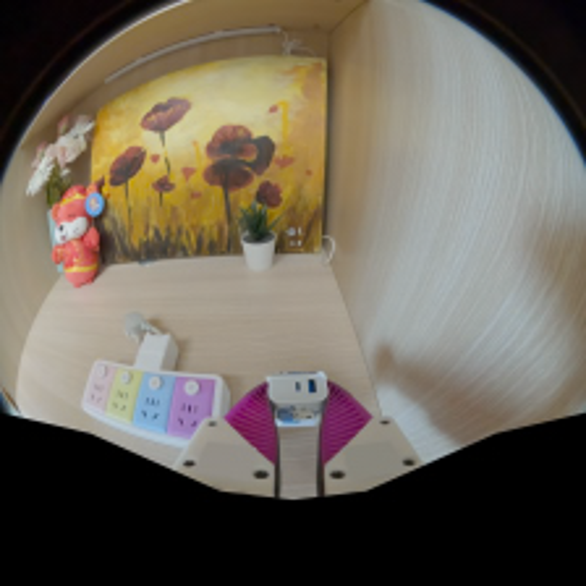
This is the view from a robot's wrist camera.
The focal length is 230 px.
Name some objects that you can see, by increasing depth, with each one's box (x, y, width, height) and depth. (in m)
white power plug: [267, 371, 63, 55], 0.119 m
colorful power strip: [81, 361, 149, 86], 0.168 m
white power plug: [133, 332, 45, 39], 0.216 m
yellow flower painting: [92, 55, 235, 209], 0.311 m
small potted plant: [238, 201, 42, 71], 0.369 m

